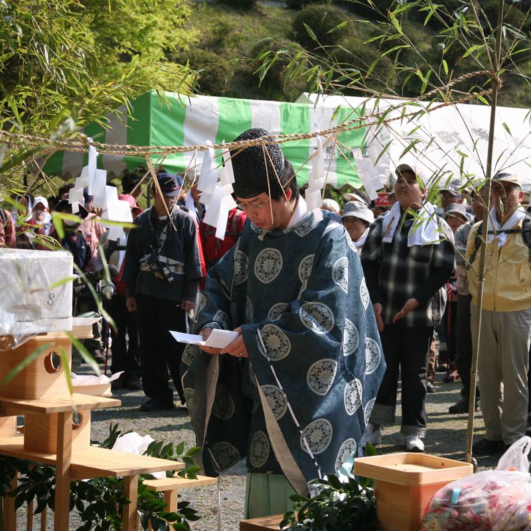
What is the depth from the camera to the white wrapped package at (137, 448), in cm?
383.0
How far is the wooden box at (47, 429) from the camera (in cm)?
334.0
